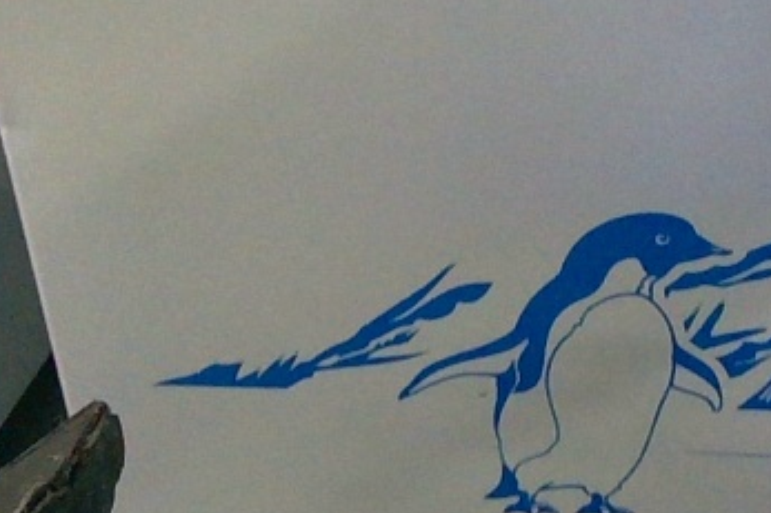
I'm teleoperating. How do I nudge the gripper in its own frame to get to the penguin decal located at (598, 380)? Right 5.6 centimetres, down 10.5 centimetres, forward 14.5 centimetres
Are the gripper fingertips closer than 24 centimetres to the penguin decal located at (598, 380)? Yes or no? Yes
